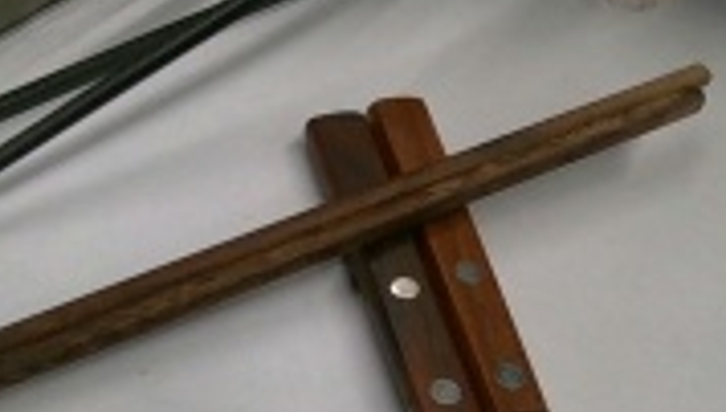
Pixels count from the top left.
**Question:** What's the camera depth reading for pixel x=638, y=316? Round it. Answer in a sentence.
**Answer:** Seen from the camera, pixel x=638, y=316 lies at a depth of 21 centimeters.

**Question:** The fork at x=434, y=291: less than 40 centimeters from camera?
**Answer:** Yes

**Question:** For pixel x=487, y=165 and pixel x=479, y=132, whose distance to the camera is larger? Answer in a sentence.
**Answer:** Given pixel x=487, y=165 and pixel x=479, y=132, the farther one from the lens is pixel x=479, y=132.

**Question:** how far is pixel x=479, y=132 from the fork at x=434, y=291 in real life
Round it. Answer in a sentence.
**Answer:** A string stretched from the fork at x=434, y=291 to pixel x=479, y=132 would measure 7 centimeters.

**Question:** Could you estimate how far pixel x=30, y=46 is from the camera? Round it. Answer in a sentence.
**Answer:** The photo places pixel x=30, y=46 at a depth of 24 centimeters.

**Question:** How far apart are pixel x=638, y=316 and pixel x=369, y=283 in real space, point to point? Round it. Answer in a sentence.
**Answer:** Going straight from pixel x=638, y=316 to pixel x=369, y=283 covers 7 centimeters.

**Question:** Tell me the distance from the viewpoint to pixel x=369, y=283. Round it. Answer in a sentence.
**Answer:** Judging by eye, pixel x=369, y=283 is 19 centimeters from the camera.

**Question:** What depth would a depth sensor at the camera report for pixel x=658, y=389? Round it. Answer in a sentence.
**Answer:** In camera coordinates, pixel x=658, y=389 has a depth of 20 centimeters.

